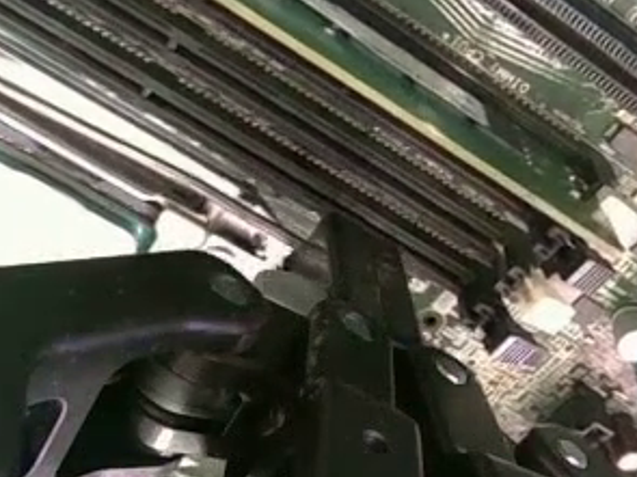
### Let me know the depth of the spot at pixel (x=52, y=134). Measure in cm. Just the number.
15.9

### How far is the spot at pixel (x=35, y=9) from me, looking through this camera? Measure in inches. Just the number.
5.8

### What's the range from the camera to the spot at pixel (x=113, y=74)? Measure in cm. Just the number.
15.4

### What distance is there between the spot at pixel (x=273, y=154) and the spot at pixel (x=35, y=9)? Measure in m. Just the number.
0.048

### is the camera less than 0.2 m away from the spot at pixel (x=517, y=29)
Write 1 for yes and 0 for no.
1

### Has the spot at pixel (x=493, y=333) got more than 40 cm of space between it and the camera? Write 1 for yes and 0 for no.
0

